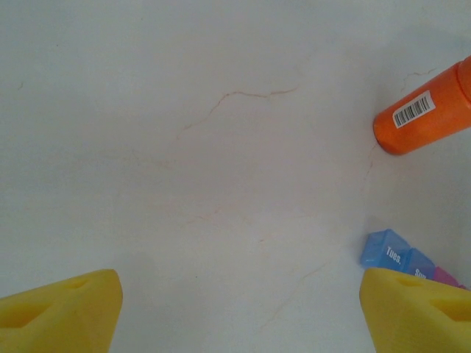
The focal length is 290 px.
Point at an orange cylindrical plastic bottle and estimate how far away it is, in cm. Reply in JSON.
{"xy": [436, 112], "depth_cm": 24.0}
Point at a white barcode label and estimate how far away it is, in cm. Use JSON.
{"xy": [422, 104], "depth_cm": 24.8}
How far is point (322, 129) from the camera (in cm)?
28.0
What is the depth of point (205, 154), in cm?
23.2
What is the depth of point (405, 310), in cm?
7.1
